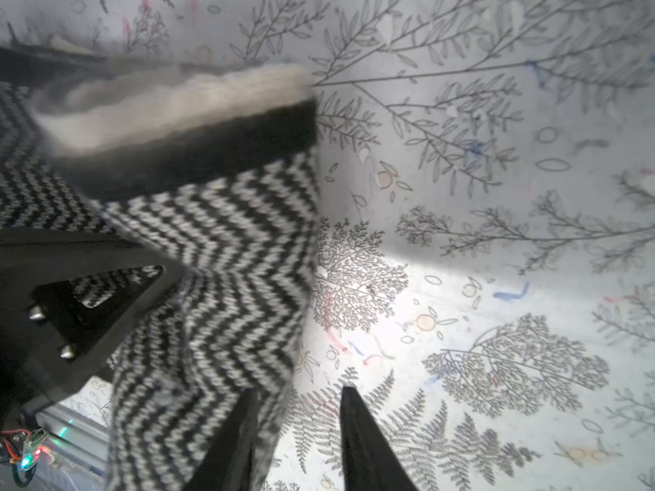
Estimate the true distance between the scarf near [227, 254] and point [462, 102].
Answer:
11.2 cm.
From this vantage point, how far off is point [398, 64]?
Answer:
12.0 cm.
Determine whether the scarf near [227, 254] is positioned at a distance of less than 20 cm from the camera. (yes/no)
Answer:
Yes.
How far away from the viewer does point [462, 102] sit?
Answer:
12.0 cm.
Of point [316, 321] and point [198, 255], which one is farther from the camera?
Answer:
Point [316, 321].
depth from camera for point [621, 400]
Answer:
14.2 cm.
